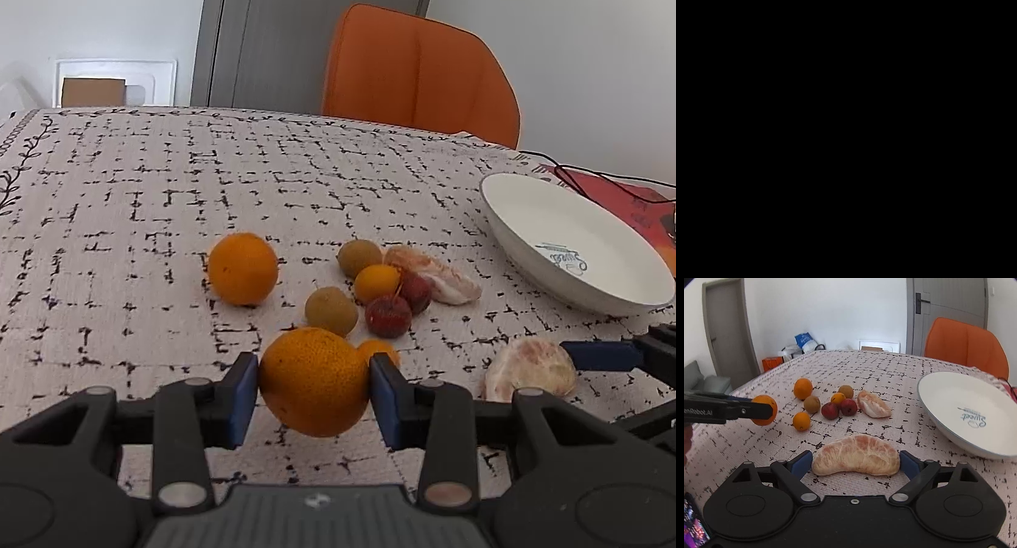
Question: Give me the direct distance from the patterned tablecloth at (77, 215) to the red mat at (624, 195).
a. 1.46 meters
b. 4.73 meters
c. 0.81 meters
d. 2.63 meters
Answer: c.

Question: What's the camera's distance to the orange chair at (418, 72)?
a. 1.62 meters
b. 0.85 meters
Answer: b.

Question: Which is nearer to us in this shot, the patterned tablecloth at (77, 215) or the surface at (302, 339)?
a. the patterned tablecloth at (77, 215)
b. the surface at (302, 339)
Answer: b.

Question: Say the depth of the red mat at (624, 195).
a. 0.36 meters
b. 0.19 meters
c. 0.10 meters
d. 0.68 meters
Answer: d.

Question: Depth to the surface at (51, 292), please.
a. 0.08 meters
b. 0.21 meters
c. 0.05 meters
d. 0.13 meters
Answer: b.

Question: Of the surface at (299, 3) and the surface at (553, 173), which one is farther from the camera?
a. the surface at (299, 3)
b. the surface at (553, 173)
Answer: a.

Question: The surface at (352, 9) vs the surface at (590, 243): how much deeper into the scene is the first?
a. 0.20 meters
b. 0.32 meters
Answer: b.

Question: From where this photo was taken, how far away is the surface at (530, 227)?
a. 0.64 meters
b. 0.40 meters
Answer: b.

